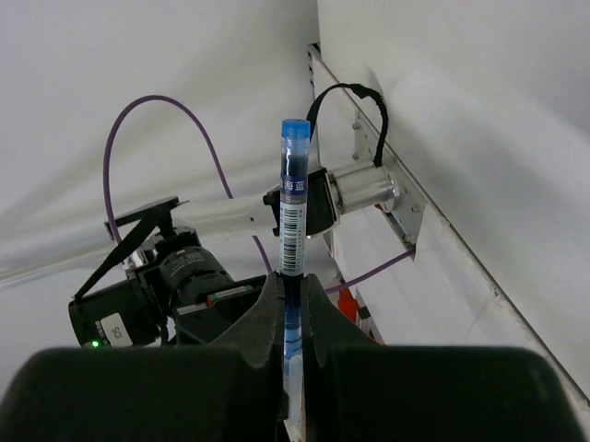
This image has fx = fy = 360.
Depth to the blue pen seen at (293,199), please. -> approx. 11.9 cm
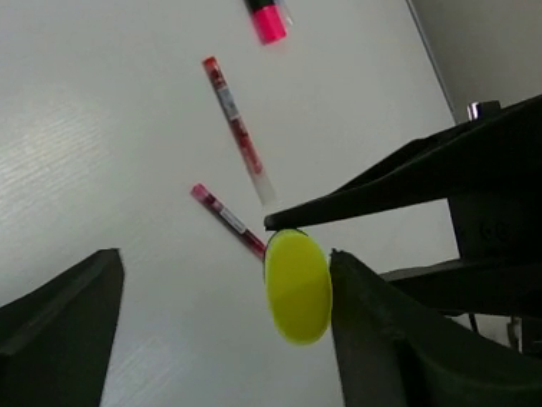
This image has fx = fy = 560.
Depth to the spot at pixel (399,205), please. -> approx. 17.8 cm
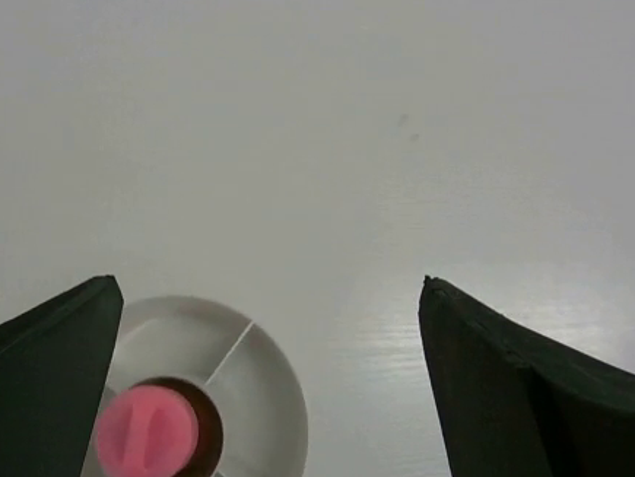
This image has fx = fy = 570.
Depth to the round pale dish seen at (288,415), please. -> approx. 39.6 cm
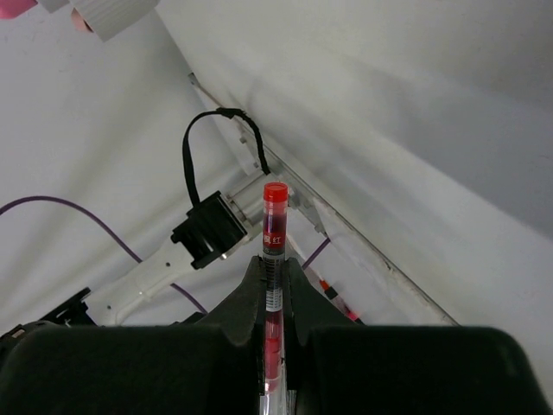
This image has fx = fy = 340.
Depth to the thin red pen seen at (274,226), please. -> approx. 12.9 cm
